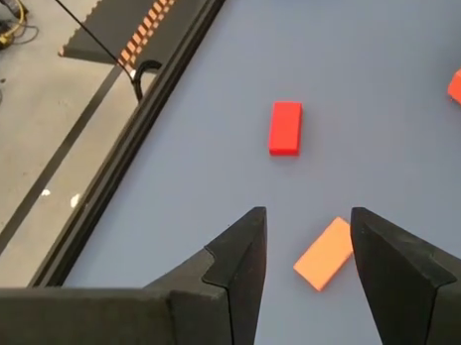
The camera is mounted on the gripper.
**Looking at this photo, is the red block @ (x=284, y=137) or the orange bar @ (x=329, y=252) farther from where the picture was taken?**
It's the red block.

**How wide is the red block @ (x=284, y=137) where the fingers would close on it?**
Best guess: 3.2 centimetres.

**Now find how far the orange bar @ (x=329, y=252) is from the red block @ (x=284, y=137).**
roughly 12.7 centimetres

